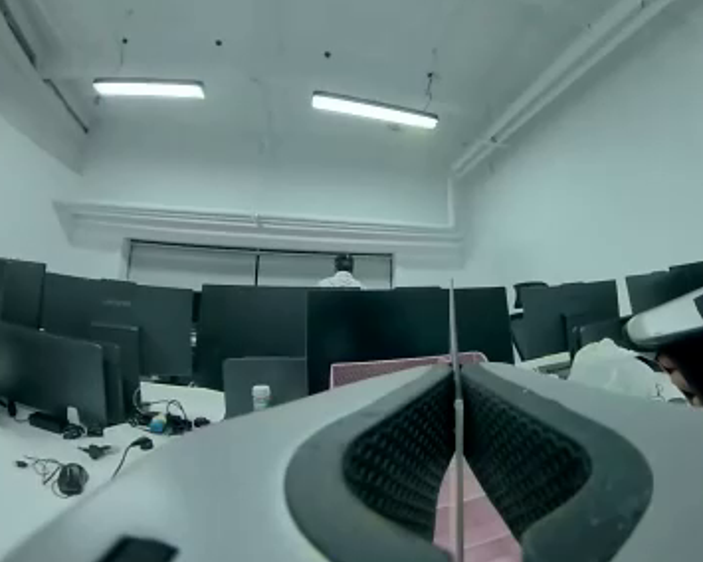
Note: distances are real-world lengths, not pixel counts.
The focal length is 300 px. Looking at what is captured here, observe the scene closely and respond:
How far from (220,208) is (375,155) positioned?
2.006 meters

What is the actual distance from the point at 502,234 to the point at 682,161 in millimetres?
2071

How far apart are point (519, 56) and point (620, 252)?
2.025m

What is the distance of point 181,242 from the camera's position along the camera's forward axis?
12.102ft

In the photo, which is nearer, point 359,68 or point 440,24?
point 440,24

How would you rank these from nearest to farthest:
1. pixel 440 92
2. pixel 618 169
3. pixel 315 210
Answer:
pixel 618 169
pixel 440 92
pixel 315 210

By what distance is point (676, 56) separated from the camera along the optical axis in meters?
0.797

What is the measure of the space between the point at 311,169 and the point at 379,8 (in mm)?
2088

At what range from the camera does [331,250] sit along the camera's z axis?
12.556 feet

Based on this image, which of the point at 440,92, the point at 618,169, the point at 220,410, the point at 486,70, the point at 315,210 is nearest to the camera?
the point at 220,410

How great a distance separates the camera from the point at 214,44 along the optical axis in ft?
7.510

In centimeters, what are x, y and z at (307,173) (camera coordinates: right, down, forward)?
(-58.0, -130.5, 364.3)

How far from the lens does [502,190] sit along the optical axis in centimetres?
297.9

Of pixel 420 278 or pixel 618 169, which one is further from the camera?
pixel 420 278

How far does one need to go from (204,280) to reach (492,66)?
398.7cm

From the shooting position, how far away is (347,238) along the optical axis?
361.5 centimetres

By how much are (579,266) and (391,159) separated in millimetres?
2729

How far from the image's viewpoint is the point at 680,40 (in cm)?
72.7

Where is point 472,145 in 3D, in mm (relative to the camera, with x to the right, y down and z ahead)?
(1254, -1466, 2810)

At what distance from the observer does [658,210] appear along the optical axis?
1.208 meters

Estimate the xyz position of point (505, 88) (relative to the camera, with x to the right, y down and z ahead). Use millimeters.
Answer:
(1516, -2017, 2393)

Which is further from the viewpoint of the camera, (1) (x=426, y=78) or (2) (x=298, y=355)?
(1) (x=426, y=78)

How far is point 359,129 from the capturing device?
345.1cm
